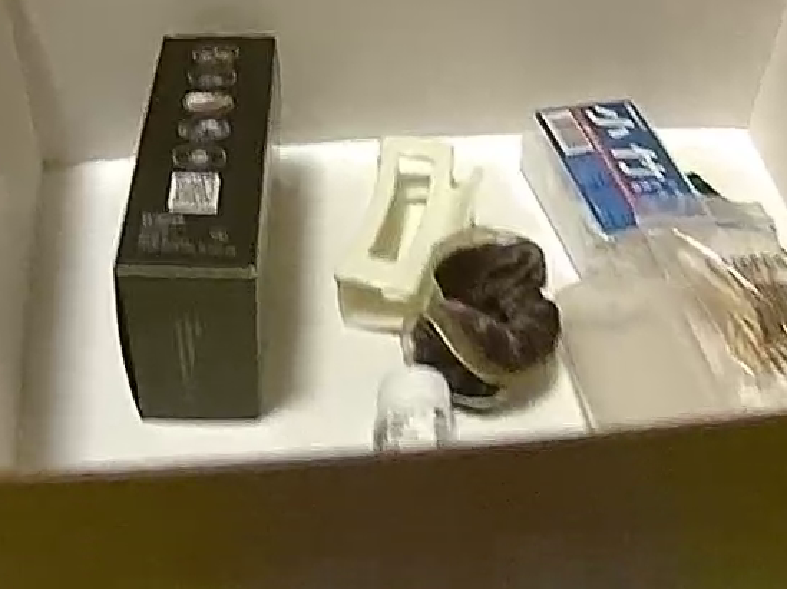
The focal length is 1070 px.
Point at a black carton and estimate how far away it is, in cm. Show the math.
Pixel: (187, 278)
Edge pixels: (124, 224), (264, 229)
Apparent size = sqrt((264 - 124)**2 + (229 - 224)**2) = 140 px
True size ~ 4.4 cm
Depth = focal length * true size / apparent size = 1070 * 4.4 / 140 = 33.6 cm
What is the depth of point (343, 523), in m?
0.254
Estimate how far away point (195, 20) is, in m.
0.413
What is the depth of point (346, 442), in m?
0.380
